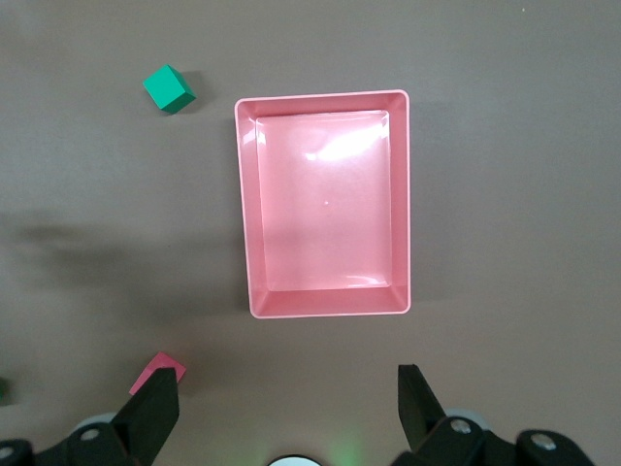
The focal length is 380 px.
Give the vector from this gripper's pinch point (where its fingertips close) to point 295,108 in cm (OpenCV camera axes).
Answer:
(-1.5, -25.2, 40.8)

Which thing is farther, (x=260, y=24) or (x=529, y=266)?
(x=529, y=266)

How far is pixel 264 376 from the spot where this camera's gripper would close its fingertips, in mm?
573

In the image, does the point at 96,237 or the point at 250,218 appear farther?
the point at 96,237

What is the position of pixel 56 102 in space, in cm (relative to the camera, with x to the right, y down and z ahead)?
(-42.9, -22.2, 62.4)

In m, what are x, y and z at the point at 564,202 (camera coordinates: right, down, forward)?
(0.418, -0.053, 0.618)

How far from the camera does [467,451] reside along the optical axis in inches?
3.69

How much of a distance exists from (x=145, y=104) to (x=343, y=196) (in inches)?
14.35

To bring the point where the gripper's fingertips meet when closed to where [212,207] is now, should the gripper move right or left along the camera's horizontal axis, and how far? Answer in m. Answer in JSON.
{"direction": "left", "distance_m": 0.162}

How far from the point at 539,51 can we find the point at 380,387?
0.621m

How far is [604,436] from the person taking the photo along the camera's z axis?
0.688 metres

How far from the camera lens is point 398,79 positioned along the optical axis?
596mm

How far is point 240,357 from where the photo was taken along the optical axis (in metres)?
0.690

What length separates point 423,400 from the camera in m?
0.119

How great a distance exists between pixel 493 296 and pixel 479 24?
1.455ft

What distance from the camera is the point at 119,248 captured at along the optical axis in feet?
2.176

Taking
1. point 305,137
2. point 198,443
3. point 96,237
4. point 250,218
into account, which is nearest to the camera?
point 250,218

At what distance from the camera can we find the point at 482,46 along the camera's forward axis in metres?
0.583

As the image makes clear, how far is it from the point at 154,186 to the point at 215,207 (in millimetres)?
111

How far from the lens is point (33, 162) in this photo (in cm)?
64.2

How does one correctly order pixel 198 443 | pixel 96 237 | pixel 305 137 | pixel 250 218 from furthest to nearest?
pixel 198 443 > pixel 96 237 > pixel 305 137 > pixel 250 218

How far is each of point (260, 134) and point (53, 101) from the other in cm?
35.3

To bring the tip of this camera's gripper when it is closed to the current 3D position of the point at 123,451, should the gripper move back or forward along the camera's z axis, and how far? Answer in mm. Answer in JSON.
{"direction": "back", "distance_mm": 70}

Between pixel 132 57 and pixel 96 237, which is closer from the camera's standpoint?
pixel 132 57

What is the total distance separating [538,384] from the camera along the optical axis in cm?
67.5

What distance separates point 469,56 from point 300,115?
0.921 feet

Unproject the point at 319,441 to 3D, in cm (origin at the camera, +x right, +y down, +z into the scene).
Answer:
(1.3, 39.5, 71.2)
